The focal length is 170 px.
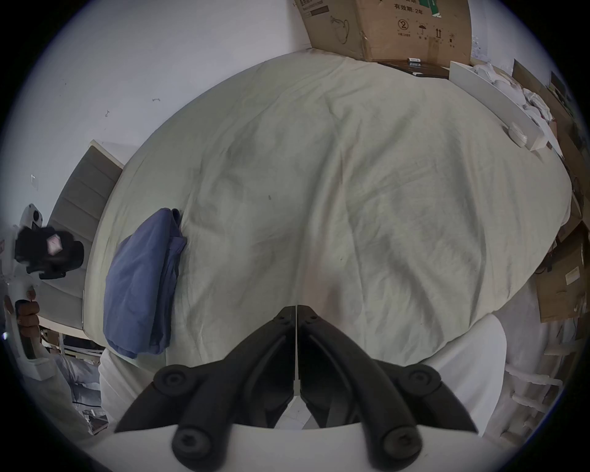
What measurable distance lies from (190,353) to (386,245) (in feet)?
0.717

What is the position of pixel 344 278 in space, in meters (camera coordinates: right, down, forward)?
(0.038, 0.032, 0.128)

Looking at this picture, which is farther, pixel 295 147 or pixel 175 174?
pixel 175 174

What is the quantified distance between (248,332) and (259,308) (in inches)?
0.96

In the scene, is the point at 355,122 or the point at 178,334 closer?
the point at 178,334

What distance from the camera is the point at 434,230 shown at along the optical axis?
116 millimetres

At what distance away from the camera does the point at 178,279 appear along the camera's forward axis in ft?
0.585

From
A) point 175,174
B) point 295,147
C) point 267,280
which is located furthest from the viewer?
point 175,174

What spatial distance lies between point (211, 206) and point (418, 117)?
0.313m

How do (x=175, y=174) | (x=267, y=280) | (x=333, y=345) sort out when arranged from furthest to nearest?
(x=175, y=174) > (x=267, y=280) > (x=333, y=345)

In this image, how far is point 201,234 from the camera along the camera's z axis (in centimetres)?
19.1

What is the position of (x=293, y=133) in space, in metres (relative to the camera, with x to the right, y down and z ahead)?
(-0.002, -0.143, 0.215)

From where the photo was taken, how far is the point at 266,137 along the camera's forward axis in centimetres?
22.8

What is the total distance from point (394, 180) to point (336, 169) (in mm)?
60

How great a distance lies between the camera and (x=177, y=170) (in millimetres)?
289

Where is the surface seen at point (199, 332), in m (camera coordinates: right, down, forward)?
(-0.098, 0.098, 0.144)

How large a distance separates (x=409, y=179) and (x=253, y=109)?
32.3 cm

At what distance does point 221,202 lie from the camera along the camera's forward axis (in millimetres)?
200

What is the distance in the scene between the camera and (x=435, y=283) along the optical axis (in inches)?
4.00

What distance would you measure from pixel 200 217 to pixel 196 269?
0.069m

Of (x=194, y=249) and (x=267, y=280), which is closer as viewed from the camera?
(x=267, y=280)

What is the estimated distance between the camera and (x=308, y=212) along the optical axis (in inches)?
6.24

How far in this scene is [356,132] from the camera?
0.183 m
